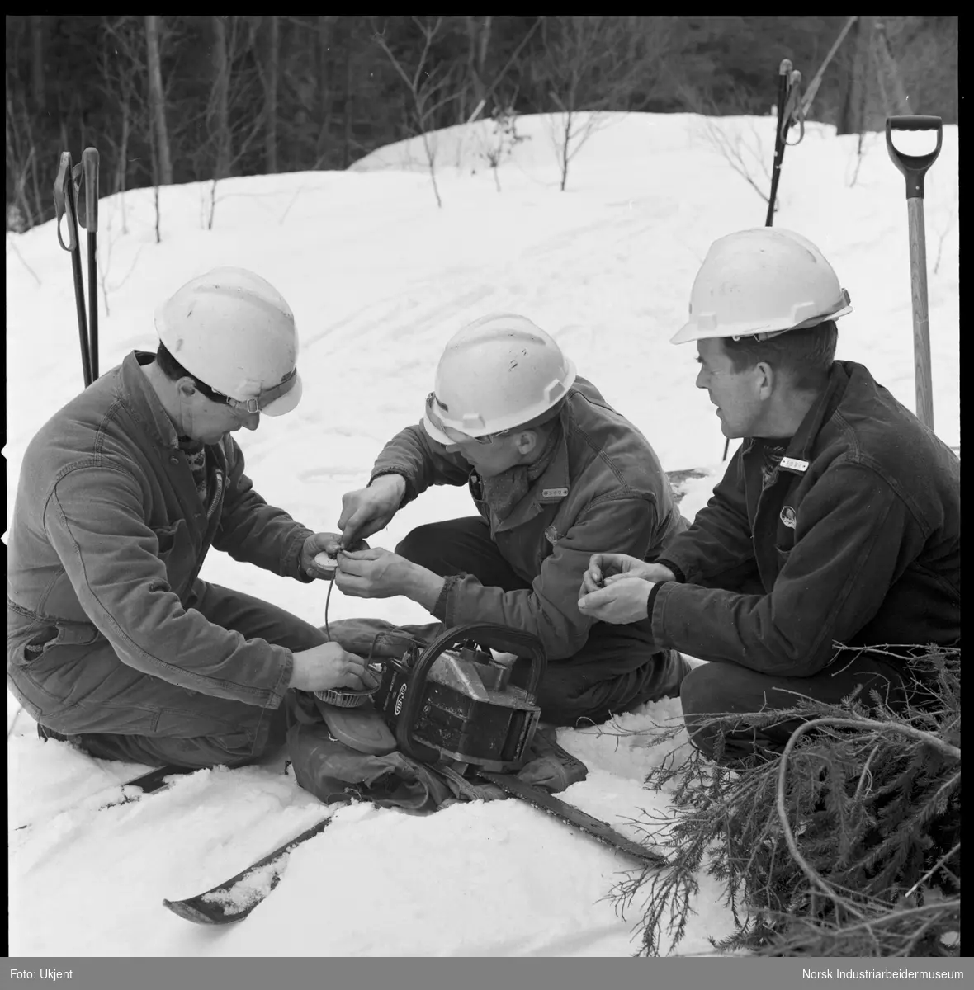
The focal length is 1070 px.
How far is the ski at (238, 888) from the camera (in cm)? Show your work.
Endpoints: (164, 906), (331, 821)
Actual size ~ 44.4 cm
Apparent size = sqrt((331 - 164)**2 + (906 - 821)**2) = 187 px
Distance from the camera = focal length * actual size / apparent size = 1070 * 44.4 / 187 = 254.1 cm
